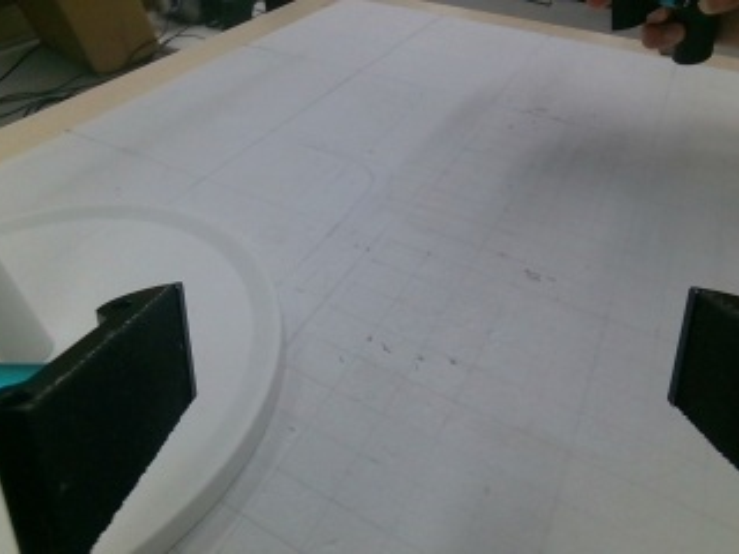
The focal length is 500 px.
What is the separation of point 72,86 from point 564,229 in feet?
6.304

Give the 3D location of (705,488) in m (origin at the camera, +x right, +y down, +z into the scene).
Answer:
(0.125, 0.079, 0.182)

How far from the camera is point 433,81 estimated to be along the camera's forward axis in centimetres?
44.5

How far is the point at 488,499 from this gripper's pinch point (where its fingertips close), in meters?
0.103

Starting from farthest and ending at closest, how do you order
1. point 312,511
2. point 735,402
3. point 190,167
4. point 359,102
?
1. point 359,102
2. point 190,167
3. point 312,511
4. point 735,402

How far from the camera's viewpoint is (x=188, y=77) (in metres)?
0.444

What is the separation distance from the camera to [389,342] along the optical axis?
0.231 meters

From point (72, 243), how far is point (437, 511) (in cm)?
22.3

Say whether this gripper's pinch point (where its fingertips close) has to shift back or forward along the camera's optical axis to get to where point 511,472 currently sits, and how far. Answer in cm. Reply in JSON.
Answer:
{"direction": "forward", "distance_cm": 7.4}

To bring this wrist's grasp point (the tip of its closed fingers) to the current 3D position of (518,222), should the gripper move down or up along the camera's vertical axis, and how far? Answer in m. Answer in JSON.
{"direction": "up", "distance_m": 0.040}

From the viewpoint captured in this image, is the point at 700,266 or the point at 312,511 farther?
the point at 700,266

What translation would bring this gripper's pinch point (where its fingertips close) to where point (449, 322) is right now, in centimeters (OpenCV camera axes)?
(2.6, 1.4, 12.7)

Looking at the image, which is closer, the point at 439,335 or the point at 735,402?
the point at 735,402

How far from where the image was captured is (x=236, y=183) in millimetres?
324

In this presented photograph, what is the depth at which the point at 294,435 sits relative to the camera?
19.8 cm

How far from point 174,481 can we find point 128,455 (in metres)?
0.111

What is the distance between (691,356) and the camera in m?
0.081

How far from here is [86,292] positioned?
0.238m

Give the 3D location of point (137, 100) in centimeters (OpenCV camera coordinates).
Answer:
(-18.8, -14.3, 40.9)

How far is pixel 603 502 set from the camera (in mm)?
179

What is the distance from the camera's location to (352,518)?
0.175m

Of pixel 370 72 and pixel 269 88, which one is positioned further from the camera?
pixel 370 72

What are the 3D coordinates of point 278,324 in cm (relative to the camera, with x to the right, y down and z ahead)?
(-4.0, 2.1, 22.5)

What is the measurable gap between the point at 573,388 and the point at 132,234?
233 mm

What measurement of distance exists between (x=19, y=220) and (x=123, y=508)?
19.0 cm

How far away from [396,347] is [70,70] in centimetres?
207.5

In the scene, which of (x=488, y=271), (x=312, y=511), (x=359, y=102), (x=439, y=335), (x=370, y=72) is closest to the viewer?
(x=312, y=511)
